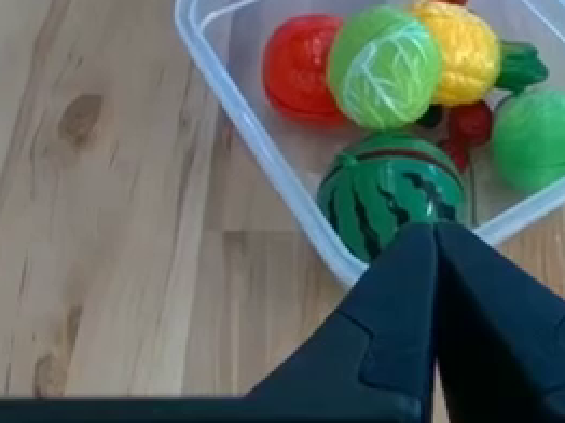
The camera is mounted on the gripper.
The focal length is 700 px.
Q1. If pixels are streamed from the bottom row upward, does the green fruit at column 544, row 141 arrive before the striped green melon ball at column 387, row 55?
A1. Yes

Q2. Was the camera aimed too far left to have the striped green melon ball centred?
A2. Yes

Q3. If the green fruit at column 544, row 141 and the striped green melon ball swapped places, which one would move rightward in the picture, the striped green melon ball or the green fruit at column 544, row 141?
A3. The striped green melon ball

Q4. Which side of the photo, top or bottom, should a crop start from so that the green fruit at column 544, row 141 disappears before the striped green melon ball?
A4. Bottom

